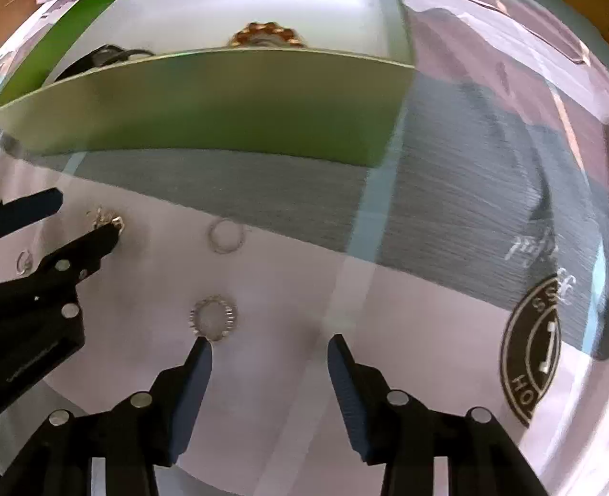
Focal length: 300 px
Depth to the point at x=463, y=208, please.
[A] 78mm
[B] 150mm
[B]
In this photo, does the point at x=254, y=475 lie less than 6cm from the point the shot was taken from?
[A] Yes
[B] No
[B]
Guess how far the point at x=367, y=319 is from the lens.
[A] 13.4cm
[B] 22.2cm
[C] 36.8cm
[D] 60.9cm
[A]
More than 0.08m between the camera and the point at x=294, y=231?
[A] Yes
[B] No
[A]
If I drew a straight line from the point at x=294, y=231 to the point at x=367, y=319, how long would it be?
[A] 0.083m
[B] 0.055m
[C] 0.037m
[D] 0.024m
[B]
